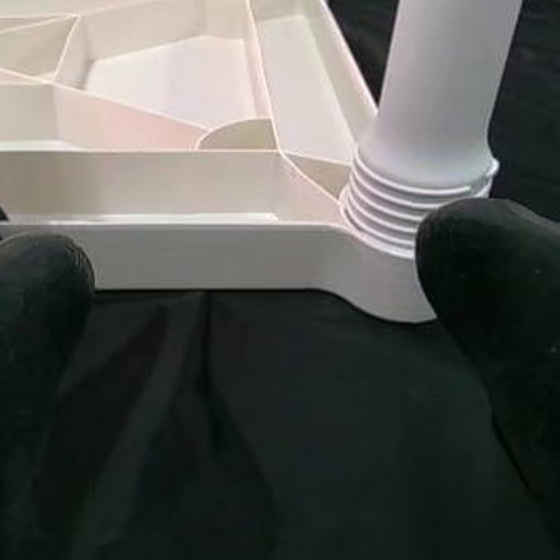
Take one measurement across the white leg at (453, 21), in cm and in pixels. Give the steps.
True size ~ 3.4 cm
Edge pixels: (398, 8), (511, 36)
Apparent size = sqrt((511 - 398)**2 + (36 - 8)**2) = 116 px
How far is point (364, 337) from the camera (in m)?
0.243
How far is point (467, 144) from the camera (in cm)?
22.1
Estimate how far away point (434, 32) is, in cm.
20.3
